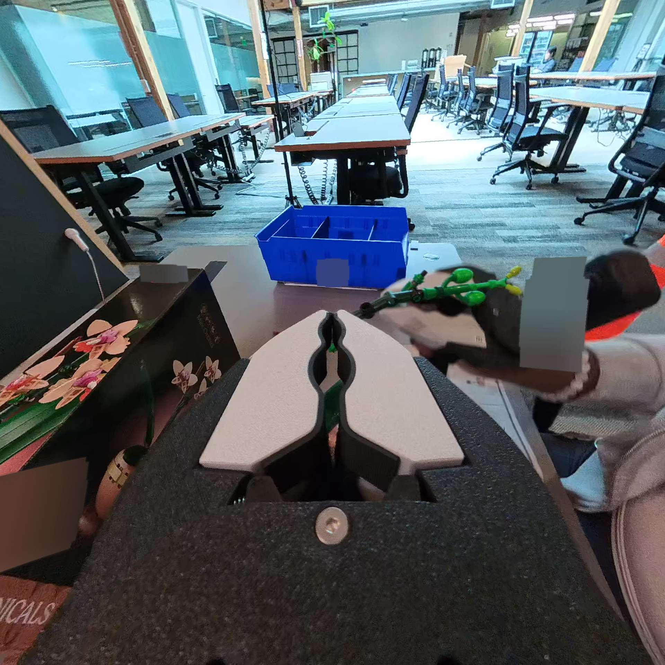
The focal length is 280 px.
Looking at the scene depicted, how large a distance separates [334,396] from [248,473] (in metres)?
0.18

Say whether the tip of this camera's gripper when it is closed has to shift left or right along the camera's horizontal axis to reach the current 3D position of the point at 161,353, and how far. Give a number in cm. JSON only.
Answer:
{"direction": "left", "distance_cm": 14.1}

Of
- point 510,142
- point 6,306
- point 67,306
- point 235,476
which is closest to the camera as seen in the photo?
point 235,476

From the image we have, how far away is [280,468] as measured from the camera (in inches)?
2.63

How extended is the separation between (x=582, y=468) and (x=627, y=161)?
2907 millimetres

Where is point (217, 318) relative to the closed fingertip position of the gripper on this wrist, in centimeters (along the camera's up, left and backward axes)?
(0.7, 12.9, -17.0)

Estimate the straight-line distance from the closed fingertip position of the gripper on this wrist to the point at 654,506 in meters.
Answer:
0.33

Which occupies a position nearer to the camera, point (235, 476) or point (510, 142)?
point (235, 476)

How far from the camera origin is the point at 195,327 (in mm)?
274

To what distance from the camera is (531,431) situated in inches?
13.01

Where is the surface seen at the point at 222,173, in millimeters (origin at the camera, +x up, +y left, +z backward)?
(2350, 1632, -4128)

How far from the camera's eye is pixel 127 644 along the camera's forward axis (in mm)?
38

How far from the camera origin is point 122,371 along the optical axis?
0.20m

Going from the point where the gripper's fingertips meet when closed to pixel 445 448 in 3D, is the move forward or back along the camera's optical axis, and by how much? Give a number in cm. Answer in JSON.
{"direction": "back", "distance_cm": 7.8}

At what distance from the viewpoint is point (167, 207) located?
10.732ft

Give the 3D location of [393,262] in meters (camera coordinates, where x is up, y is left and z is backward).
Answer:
(0.130, -0.112, -0.513)

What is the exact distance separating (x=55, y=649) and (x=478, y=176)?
170.85 inches

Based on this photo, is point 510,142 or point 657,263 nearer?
point 657,263

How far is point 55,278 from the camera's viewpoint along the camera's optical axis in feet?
0.86

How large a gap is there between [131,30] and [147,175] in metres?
1.71

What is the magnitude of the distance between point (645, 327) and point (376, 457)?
203.9 cm

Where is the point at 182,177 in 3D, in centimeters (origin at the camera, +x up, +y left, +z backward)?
(164.6, 159.8, -296.9)

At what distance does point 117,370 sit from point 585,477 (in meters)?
0.43

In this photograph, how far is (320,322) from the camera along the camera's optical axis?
115 mm

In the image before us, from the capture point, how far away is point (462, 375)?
396 mm

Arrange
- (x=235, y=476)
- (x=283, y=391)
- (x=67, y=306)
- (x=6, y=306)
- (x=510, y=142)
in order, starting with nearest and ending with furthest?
(x=235, y=476) → (x=283, y=391) → (x=6, y=306) → (x=67, y=306) → (x=510, y=142)
